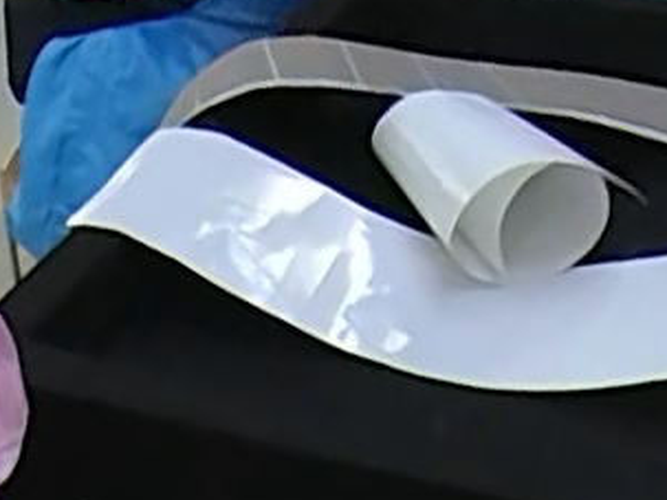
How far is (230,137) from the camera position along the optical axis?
544mm

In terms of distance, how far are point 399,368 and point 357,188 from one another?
10.4 centimetres

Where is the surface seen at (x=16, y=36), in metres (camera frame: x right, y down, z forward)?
(-0.262, -0.176, 1.067)

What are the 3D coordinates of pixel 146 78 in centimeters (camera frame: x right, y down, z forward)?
(-14.2, -12.9, 97.8)

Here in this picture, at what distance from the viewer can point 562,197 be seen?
0.51 metres

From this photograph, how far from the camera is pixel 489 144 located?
0.52 metres

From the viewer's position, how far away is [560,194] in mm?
504

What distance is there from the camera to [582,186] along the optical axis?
50.9 cm

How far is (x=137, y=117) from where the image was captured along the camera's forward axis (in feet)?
3.26

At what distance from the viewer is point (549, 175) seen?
49.7cm

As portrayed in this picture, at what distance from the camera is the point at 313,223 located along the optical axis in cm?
52.8

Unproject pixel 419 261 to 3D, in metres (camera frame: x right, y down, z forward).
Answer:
(0.035, 0.005, 0.531)

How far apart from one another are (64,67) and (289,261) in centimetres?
57.0

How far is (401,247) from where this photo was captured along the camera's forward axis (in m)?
0.54
